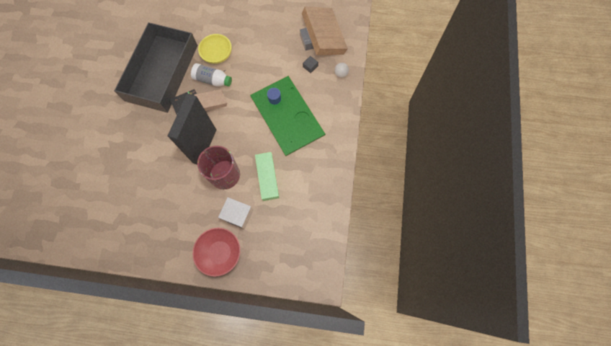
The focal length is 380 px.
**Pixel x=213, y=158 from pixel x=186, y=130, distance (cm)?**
roughly 13.7 centimeters

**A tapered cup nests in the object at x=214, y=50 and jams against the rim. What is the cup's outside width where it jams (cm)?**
roughly 9.1 centimeters

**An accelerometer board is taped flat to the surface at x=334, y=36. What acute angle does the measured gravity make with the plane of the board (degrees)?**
roughly 67°

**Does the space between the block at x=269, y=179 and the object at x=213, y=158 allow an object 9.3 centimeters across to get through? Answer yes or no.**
no

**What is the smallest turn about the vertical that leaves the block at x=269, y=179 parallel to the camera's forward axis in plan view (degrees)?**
roughly 7°

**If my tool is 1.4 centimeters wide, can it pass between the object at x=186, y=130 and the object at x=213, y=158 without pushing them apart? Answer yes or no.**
yes

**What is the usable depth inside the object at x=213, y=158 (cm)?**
roughly 10.2 centimeters

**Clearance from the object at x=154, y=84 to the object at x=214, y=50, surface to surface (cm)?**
roughly 1.9 centimeters

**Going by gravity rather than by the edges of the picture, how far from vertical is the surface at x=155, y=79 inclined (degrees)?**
roughly 90°

